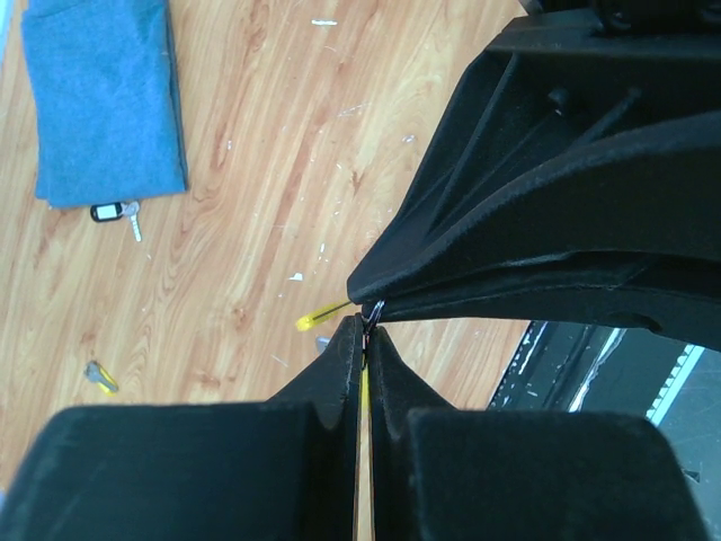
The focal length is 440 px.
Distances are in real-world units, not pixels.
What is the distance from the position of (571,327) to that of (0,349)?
0.723 m

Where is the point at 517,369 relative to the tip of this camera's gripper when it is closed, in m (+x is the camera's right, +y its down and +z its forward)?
(0.140, 0.069, 0.258)

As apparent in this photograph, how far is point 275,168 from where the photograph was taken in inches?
18.05

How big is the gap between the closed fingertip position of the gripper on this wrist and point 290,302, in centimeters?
32.9

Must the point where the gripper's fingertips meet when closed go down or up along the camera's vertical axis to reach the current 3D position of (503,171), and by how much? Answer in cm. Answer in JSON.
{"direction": "up", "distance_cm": 4.2}

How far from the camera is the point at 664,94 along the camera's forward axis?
6.4 centimetres

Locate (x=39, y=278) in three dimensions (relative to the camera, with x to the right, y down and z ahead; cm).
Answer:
(-42.8, 0.6, 56.8)

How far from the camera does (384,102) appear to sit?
42.0cm

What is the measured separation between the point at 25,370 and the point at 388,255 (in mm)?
675

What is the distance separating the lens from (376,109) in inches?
16.63

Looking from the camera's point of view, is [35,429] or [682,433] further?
[35,429]

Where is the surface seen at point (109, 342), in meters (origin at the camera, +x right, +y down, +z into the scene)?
(-0.321, 0.084, 0.544)

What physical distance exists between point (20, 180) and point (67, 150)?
0.107m

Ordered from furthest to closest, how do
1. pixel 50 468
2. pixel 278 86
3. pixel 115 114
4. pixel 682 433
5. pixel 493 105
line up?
pixel 115 114
pixel 278 86
pixel 682 433
pixel 493 105
pixel 50 468

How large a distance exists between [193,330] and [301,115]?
270mm

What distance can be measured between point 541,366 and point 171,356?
40.9 cm

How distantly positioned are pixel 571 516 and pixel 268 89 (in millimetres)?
485

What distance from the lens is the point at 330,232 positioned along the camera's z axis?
0.447 meters

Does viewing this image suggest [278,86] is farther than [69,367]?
No

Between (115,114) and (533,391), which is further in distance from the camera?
(115,114)

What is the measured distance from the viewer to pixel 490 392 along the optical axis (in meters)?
0.417

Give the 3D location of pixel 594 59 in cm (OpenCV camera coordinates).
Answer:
(3.8, -3.6, 7.3)

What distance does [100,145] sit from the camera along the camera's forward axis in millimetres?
502

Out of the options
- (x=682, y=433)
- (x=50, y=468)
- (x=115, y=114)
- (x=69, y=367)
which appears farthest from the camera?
(x=69, y=367)

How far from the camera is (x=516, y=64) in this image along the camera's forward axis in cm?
9.6

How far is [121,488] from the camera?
31mm

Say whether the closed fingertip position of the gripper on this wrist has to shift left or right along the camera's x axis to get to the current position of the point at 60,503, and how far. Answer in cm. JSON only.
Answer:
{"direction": "left", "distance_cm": 2.0}
